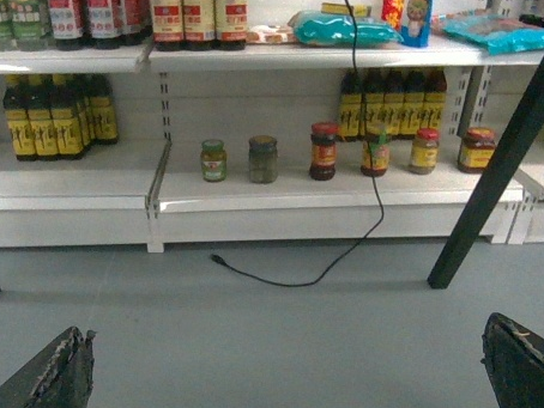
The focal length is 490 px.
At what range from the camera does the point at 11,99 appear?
3.990 feet

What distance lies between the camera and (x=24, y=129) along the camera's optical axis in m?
1.25

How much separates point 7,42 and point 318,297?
90.6 centimetres

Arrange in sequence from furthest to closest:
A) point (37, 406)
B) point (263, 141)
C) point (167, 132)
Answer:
1. point (167, 132)
2. point (263, 141)
3. point (37, 406)

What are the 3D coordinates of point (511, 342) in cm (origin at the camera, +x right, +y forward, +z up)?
(4.5, 9.4, -2.7)

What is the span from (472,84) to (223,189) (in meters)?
0.85

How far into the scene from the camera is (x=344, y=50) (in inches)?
42.54

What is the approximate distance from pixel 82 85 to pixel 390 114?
2.882 ft

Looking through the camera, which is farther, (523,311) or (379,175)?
(379,175)

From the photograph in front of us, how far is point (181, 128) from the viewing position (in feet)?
4.82

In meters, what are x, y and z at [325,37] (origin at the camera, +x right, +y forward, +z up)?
(0.113, 1.079, 0.362)

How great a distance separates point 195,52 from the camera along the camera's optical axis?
3.531 ft

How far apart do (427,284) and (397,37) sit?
0.57 metres

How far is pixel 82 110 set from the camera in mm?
1303

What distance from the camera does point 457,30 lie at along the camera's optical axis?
123.9 centimetres

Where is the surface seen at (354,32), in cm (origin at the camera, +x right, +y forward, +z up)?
(17.4, 107.9, 37.1)

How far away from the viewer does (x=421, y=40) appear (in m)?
1.12

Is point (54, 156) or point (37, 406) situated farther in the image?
point (54, 156)

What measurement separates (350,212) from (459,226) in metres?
0.27

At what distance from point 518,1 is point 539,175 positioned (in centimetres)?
49.2

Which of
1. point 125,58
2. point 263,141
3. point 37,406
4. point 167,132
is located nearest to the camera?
point 37,406

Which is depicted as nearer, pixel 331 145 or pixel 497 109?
pixel 331 145

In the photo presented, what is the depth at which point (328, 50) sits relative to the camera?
1.08 metres
